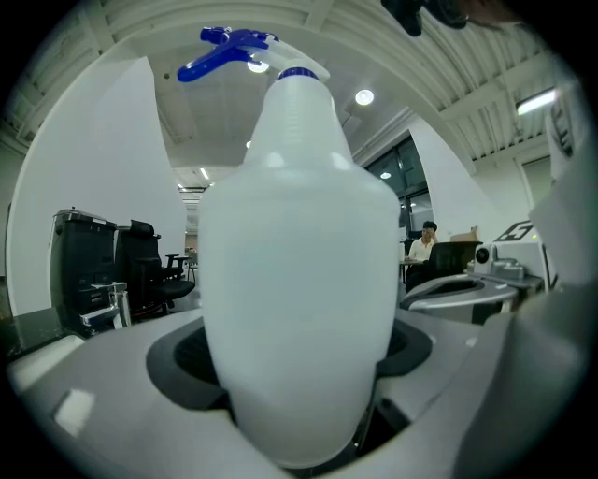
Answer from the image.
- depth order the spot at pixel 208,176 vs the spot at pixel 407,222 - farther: The spot at pixel 208,176
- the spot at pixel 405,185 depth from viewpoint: 3.7 metres
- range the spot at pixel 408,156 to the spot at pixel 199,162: 8.6 metres
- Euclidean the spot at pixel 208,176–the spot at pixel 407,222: 9.2 metres
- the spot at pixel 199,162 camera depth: 5.5 metres
